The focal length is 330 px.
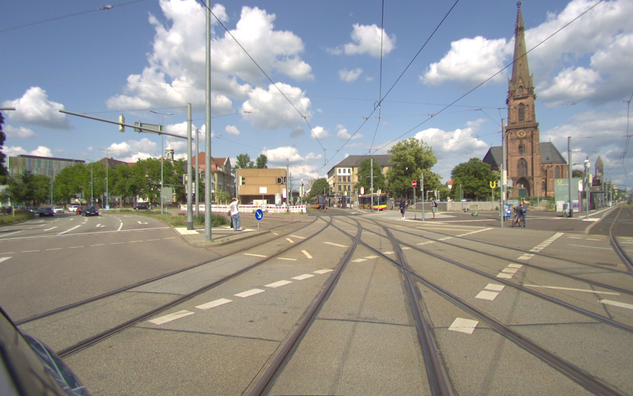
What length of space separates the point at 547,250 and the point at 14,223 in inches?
1747

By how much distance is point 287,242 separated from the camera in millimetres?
13038

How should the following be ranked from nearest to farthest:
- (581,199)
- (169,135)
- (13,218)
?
(169,135)
(581,199)
(13,218)

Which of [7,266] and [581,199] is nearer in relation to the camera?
[7,266]

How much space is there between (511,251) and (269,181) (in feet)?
172

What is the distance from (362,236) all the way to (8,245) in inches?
630

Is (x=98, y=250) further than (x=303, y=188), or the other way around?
(x=303, y=188)

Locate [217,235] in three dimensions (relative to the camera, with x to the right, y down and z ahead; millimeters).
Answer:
(-4384, 1762, 15322)

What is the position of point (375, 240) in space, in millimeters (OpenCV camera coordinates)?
(2675, 1748, 13714)

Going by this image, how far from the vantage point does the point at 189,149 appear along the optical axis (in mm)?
19325

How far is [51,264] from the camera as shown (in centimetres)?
939

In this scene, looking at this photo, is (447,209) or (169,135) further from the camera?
(447,209)

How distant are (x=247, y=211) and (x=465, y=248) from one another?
37.7 meters

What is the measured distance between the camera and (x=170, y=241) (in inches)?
572

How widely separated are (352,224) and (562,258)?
17400 mm

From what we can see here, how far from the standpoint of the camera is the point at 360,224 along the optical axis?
2577cm

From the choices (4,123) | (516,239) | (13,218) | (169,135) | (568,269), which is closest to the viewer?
(568,269)

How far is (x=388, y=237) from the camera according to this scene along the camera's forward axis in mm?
14978

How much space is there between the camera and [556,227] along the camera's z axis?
1965 centimetres

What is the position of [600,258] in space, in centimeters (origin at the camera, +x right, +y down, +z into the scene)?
(756, 158, 861)

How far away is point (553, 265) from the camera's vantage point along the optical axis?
760 centimetres

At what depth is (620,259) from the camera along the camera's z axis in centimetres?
858

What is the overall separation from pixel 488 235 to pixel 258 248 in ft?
35.1
